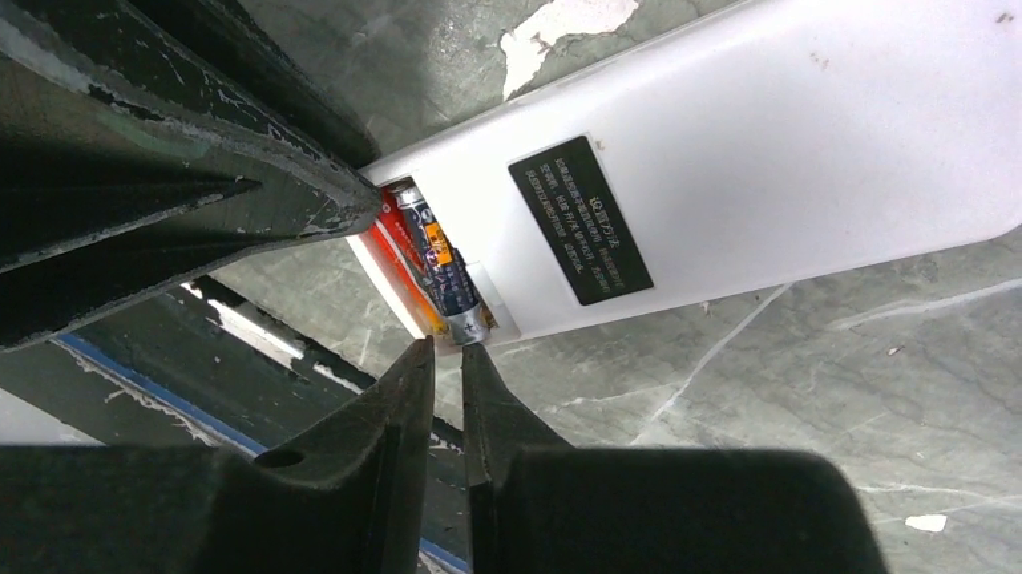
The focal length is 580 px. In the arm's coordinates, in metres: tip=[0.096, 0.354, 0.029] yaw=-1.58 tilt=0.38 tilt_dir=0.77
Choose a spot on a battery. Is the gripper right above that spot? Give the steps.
Battery: at (440, 271)
Spot straight below the gripper: (465, 311)
Offset right in the image: about -0.001 m
Offset up in the image: about 0.023 m
Image right, in the arm's axes = (cos(yaw), sin(yaw)) = (cos(-1.58), sin(-1.58)) = (-0.009, -1.000)
Image up, in the arm's axes = (-sin(yaw), cos(yaw)) = (1.000, -0.009)
Move = offset right * image right + offset up * image up = -0.001 * (-0.009, -1.000) + 0.023 * (1.000, -0.009) = (0.023, 0.001) m
New position = tip + move = (0.096, 0.354) + (0.023, 0.001) = (0.119, 0.355) m
Length of the move = sqrt(0.023^2 + 0.001^2) = 0.023 m
Lined up (within 0.02 m)? 0.023 >= 0.02, so no
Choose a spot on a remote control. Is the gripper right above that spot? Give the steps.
Remote control: at (744, 189)
Spot straight below the gripper: (465, 311)
Offset right in the image: about 0.059 m
Offset up in the image: about 0.053 m
Image right, in the arm's axes = (cos(yaw), sin(yaw)) = (cos(-1.58), sin(-1.58)) = (-0.009, -1.000)
Image up, in the arm's axes = (-sin(yaw), cos(yaw)) = (1.000, -0.009)
Move = offset right * image right + offset up * image up = 0.059 * (-0.009, -1.000) + 0.053 * (1.000, -0.009) = (0.052, -0.059) m
New position = tip + move = (0.096, 0.354) + (0.052, -0.059) = (0.148, 0.295) m
Length of the move = sqrt(0.052^2 + (-0.059)^2) = 0.079 m
Lined up (within 0.02 m)? 0.079 >= 0.02, so no
